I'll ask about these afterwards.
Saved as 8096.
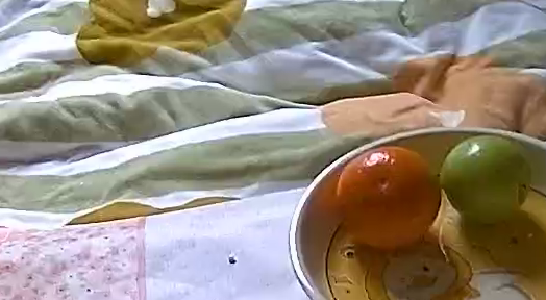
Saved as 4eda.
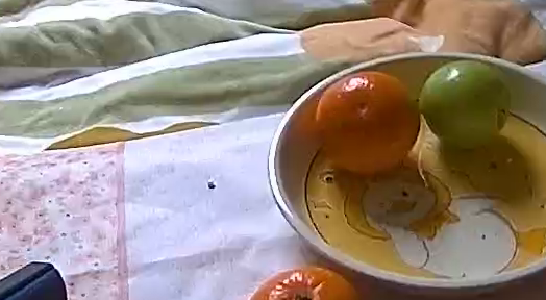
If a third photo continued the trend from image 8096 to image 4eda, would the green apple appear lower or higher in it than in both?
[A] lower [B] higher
B
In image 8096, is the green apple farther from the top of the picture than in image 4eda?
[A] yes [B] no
A
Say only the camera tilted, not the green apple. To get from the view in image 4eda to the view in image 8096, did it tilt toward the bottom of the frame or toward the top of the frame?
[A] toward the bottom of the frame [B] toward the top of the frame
B
